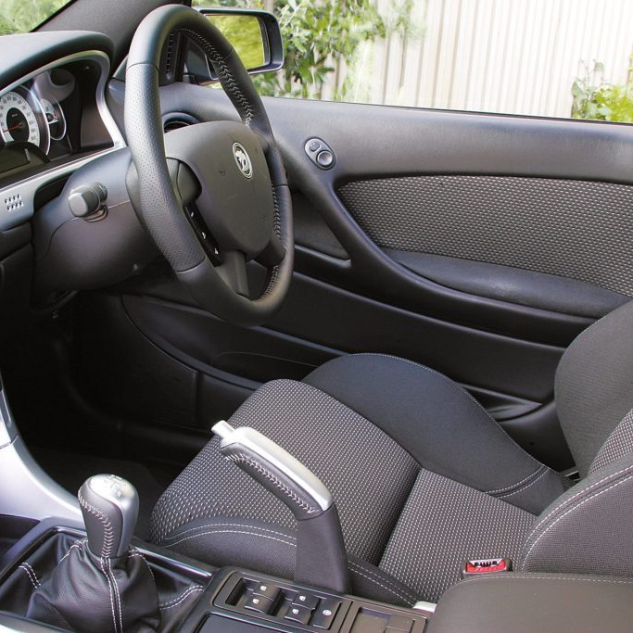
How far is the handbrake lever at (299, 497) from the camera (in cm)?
101.0
